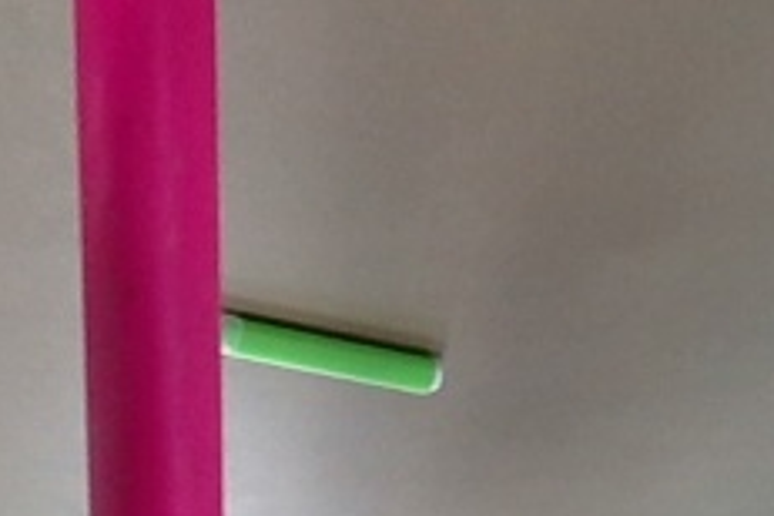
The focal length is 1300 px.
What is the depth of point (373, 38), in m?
0.35
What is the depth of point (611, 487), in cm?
68.8
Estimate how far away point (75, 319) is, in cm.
49.6
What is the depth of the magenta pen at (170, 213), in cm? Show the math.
Real size ≈ 1.5 cm
Opposite edges: (82, 215), (220, 213)
Apparent size = sqrt((220 - 82)^2 + (215 - 213)^2) = 138 px
Distance = focal length * real size / apparent size = 1300 * 1.5 / 138 = 14.1 cm
